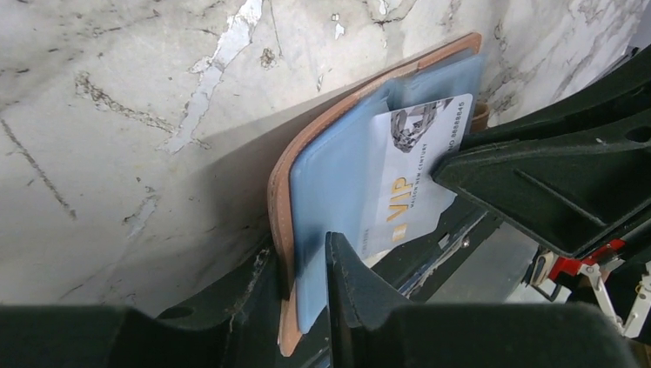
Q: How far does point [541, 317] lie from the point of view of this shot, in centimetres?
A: 3.3 centimetres
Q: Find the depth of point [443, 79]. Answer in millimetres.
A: 168 millimetres
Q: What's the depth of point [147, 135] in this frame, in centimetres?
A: 9.6 centimetres
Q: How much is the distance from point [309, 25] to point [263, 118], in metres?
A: 0.032 metres
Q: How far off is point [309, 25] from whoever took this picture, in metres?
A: 0.118 metres
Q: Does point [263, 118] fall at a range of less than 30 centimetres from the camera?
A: Yes
